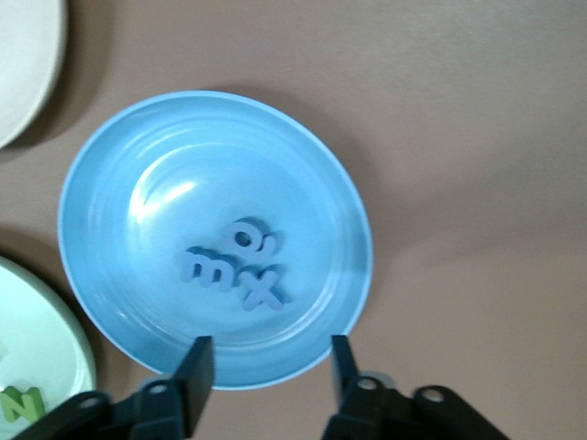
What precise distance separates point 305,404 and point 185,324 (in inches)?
4.41

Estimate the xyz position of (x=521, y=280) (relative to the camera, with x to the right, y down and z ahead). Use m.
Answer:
(0.145, 0.038, 0.226)

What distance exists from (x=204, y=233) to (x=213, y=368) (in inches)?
3.82

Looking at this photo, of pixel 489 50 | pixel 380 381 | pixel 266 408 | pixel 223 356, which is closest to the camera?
pixel 380 381

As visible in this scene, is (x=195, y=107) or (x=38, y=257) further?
(x=38, y=257)

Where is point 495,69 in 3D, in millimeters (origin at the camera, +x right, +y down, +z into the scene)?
(109, -83, 192)

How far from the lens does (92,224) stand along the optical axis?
0.738 ft

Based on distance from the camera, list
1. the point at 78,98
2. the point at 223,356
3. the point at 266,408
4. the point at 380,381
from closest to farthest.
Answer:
the point at 380,381, the point at 78,98, the point at 223,356, the point at 266,408

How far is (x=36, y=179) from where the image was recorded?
23.7cm

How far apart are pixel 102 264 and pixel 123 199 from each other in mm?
47

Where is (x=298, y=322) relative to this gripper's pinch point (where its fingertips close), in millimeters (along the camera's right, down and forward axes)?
(13, 9, 77)

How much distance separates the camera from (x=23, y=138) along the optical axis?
0.754ft

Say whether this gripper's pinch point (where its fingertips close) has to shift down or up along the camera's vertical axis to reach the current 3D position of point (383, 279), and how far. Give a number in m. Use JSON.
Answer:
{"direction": "up", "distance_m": 0.022}

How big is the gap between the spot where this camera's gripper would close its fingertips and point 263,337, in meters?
0.087

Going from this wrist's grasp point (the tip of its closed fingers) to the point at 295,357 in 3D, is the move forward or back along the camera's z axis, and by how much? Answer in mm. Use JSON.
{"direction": "forward", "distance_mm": 76}

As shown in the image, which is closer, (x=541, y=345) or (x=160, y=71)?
(x=160, y=71)

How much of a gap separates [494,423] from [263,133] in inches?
10.41

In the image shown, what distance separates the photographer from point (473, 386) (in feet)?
0.829

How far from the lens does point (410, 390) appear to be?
0.844ft

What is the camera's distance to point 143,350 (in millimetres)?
248

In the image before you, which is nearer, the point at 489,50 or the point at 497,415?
the point at 489,50

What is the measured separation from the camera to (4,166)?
237 millimetres

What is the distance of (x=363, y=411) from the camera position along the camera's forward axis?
0.097 metres

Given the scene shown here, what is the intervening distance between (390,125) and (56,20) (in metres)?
0.190

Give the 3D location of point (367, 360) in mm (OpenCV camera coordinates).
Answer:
(52, 100, 255)

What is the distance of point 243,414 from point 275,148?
0.213 meters

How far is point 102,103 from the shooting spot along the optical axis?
0.218m
